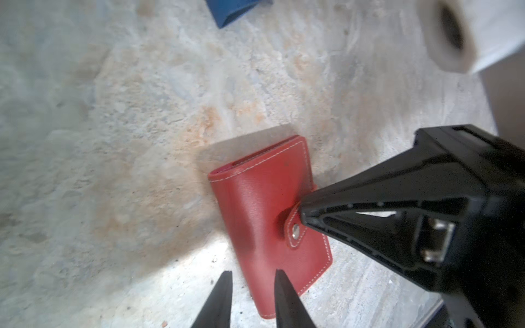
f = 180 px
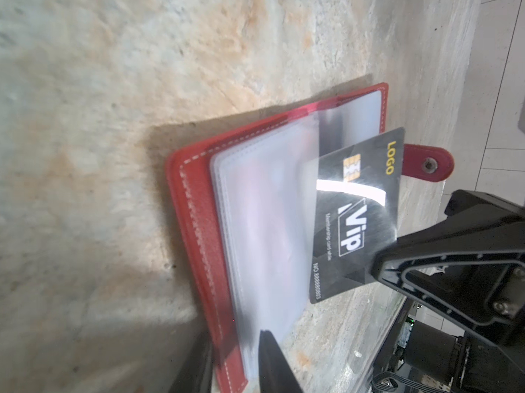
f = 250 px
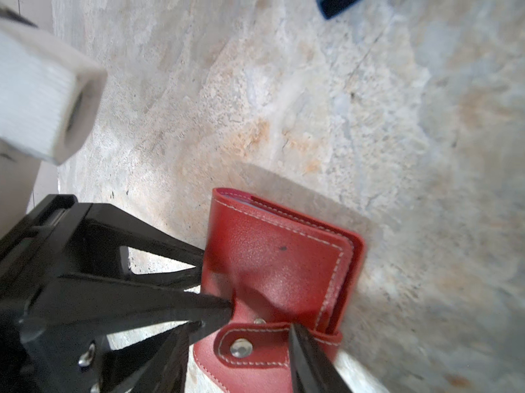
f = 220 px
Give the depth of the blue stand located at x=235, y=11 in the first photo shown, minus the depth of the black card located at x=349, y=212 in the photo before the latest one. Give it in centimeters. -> -3.0 cm
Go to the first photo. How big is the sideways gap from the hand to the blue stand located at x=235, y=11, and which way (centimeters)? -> left by 0.9 cm
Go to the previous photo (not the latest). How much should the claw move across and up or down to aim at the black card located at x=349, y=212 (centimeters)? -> right by 6.1 cm, up by 2.4 cm
